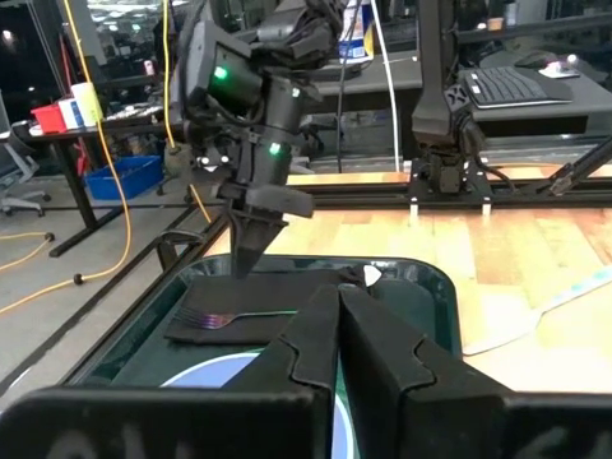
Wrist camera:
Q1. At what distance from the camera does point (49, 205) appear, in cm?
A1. Around 346.0 cm

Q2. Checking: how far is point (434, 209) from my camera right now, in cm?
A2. Around 67.7 cm

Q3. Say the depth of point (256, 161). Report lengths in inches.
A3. Around 15.7 in

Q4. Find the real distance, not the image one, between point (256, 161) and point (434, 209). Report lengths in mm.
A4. Around 380 mm

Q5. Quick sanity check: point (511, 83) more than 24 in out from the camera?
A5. Yep

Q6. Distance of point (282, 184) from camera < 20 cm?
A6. Nope

